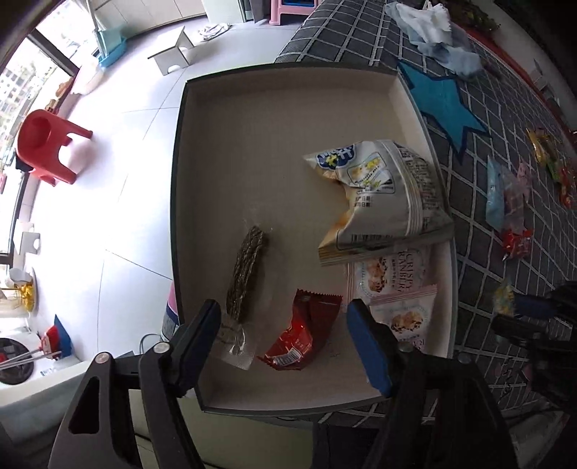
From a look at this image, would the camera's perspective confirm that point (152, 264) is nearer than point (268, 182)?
No

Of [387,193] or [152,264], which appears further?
[152,264]

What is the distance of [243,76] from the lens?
17.5 centimetres

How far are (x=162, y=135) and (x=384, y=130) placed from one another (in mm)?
1119

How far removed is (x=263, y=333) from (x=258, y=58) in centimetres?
136.8

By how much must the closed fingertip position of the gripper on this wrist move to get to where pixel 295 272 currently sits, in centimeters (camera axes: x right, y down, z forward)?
(1.0, -1.6, 5.1)

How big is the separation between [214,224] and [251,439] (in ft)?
2.771

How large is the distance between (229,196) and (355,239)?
112mm

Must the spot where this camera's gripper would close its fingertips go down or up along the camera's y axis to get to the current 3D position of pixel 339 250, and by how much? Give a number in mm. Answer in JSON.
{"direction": "up", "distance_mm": 33}

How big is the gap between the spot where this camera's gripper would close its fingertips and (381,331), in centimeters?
6.3

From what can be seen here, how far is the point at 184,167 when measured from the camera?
17.7 cm

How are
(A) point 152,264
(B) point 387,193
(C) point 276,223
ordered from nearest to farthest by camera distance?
(B) point 387,193 → (C) point 276,223 → (A) point 152,264

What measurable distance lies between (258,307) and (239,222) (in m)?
0.073

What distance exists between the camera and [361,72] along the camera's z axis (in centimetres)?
17.3

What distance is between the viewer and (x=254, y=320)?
0.591 ft

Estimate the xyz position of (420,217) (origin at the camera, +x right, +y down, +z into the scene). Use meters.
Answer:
(0.097, -0.023, 0.136)

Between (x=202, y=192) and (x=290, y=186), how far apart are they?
8.0 cm

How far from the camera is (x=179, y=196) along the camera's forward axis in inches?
6.62

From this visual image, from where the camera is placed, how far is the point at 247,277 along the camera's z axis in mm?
179

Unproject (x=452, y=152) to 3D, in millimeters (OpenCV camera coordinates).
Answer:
(200, -114, 189)

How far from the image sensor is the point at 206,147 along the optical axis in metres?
0.193

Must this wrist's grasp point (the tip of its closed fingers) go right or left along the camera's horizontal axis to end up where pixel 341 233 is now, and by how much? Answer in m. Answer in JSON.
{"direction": "right", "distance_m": 0.040}

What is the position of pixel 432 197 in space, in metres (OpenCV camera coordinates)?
(0.111, -0.038, 0.137)

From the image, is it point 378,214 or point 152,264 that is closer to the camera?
point 378,214

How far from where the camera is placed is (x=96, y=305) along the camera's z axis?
873mm

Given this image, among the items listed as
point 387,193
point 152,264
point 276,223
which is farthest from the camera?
point 152,264

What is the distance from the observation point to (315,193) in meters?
0.186
